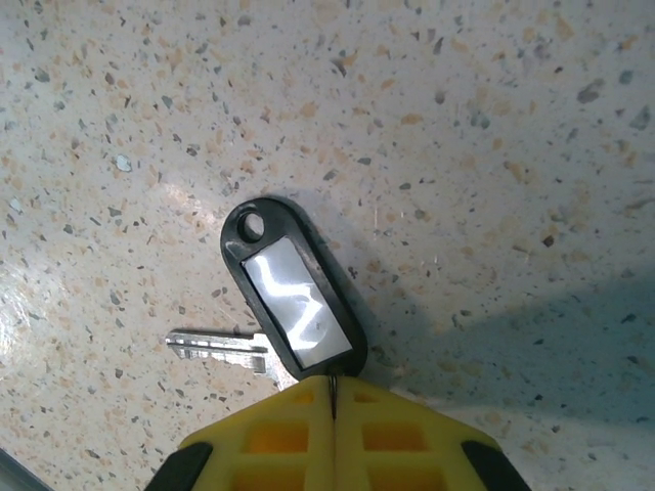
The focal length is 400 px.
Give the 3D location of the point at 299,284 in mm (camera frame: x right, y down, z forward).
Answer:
(-7, 8, 92)

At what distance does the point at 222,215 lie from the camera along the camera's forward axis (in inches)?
3.79

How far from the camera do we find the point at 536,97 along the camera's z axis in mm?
72

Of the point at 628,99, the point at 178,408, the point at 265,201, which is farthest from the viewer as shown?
the point at 178,408

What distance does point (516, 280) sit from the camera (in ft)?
0.268

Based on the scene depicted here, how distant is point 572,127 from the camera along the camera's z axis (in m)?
0.072

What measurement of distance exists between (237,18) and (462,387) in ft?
0.309

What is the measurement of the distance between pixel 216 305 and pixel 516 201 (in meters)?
0.075

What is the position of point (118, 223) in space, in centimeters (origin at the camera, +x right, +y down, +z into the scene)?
(-5.6, -0.7, 10.5)

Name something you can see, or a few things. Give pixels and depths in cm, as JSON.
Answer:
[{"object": "key", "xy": [219, 351], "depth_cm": 10.7}]

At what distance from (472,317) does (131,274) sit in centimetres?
8.8

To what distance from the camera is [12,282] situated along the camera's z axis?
0.122 meters

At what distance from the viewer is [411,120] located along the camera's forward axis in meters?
0.079

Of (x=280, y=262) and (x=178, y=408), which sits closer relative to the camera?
(x=280, y=262)

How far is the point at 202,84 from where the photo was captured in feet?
0.292

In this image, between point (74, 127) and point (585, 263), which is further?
point (74, 127)

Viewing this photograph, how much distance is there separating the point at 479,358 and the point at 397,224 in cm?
3.5

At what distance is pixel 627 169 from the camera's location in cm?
7.1
